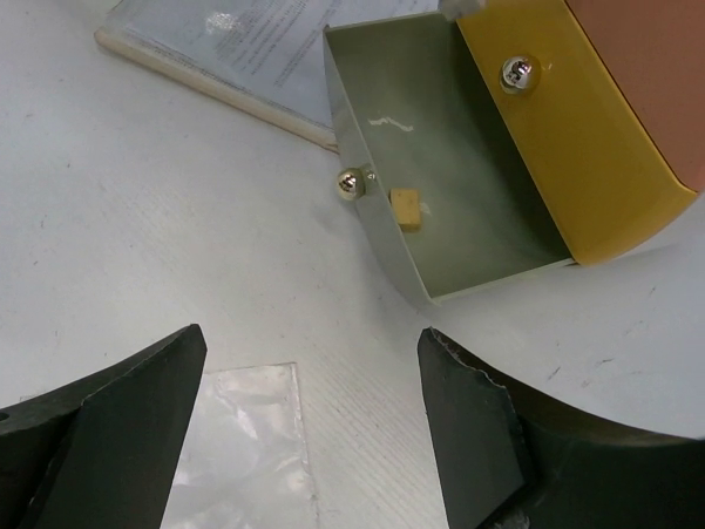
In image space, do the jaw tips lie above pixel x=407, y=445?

Yes.

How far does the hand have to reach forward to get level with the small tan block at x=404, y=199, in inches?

I'd say 7.6 in.

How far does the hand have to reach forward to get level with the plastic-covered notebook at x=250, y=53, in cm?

Estimated 36.2 cm.

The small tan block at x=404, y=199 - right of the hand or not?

yes

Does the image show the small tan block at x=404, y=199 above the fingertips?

Yes.

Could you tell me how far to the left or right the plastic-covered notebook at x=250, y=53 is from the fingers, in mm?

71 mm to the left, approximately.

